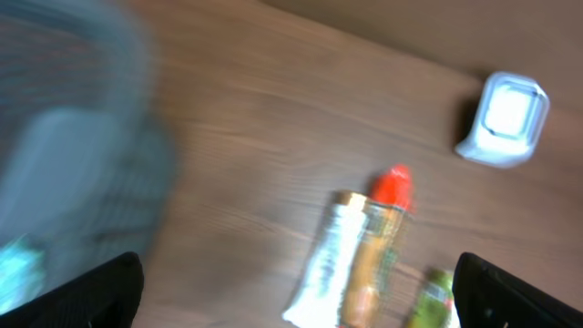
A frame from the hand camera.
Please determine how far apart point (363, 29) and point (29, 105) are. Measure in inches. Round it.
23 in
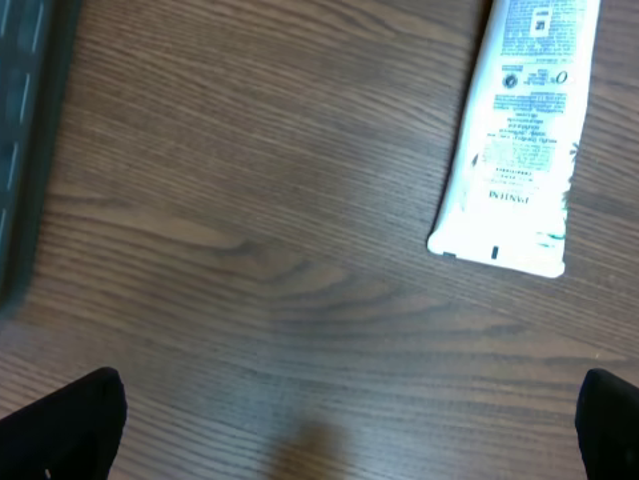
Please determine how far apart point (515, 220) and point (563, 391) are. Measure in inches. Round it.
5 in
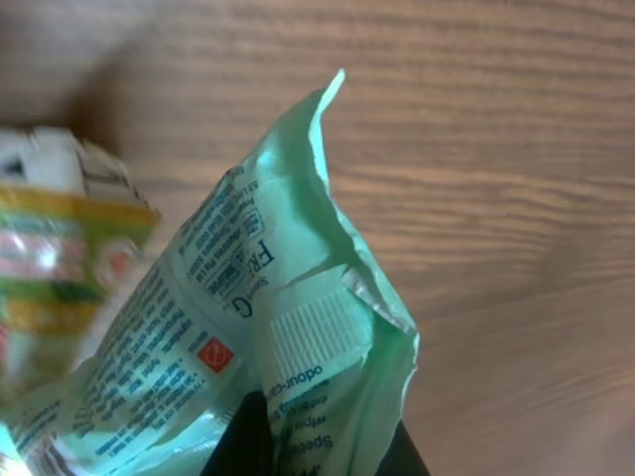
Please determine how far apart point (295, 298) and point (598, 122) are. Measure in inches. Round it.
11 in
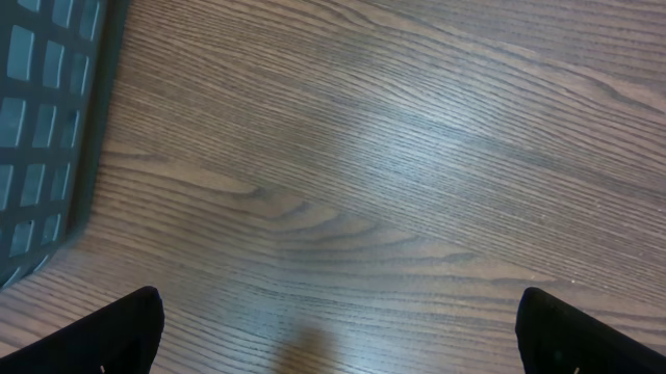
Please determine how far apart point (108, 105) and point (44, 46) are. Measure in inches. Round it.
3 in
